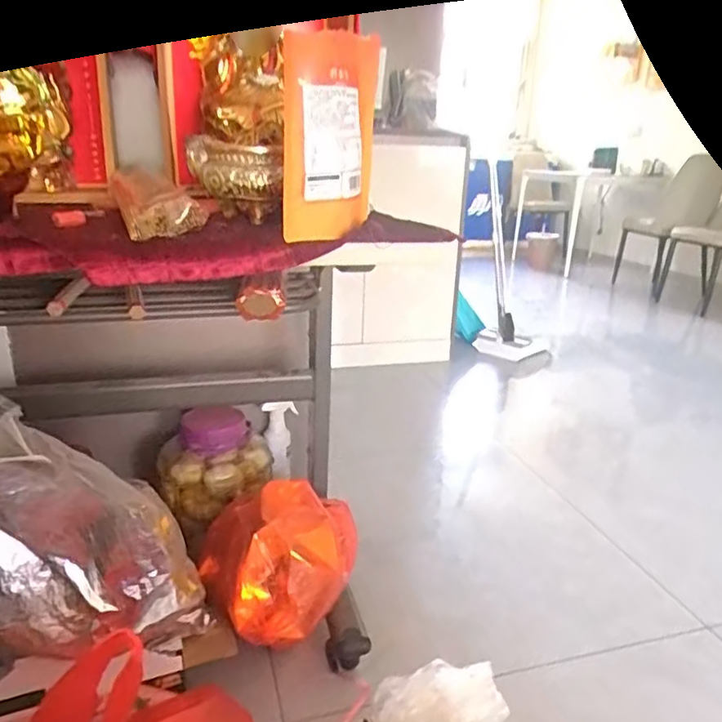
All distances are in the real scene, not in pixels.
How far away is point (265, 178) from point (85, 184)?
379mm

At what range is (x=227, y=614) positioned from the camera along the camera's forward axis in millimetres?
883

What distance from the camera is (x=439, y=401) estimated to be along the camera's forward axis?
2.512 m

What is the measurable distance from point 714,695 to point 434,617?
455 millimetres

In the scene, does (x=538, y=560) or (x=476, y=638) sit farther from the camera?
(x=538, y=560)

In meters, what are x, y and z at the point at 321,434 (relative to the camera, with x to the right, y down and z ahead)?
(-0.073, 0.135, 1.124)

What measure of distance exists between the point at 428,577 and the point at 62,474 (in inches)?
33.50

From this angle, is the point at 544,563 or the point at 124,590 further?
the point at 544,563

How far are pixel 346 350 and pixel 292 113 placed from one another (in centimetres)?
175.7

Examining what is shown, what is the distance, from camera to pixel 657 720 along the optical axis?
0.917 metres

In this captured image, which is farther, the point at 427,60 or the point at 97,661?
the point at 427,60

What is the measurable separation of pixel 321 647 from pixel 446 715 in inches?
10.07

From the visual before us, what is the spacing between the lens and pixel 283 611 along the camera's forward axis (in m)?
0.876

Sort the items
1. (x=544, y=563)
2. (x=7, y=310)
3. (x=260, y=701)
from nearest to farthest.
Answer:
1. (x=7, y=310)
2. (x=260, y=701)
3. (x=544, y=563)

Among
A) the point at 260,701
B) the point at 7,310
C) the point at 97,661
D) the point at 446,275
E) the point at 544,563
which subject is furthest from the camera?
the point at 446,275

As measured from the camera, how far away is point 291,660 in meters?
1.028

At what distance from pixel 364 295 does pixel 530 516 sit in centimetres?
113.9

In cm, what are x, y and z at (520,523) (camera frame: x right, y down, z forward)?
(36.8, 37.4, 140.2)

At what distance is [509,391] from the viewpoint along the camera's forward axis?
237.9 centimetres

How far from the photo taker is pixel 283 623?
2.856 ft

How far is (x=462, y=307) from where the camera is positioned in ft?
8.565

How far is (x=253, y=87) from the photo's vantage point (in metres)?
1.025

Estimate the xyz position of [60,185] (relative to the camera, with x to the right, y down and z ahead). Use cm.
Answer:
(-46.0, -26.8, 93.0)
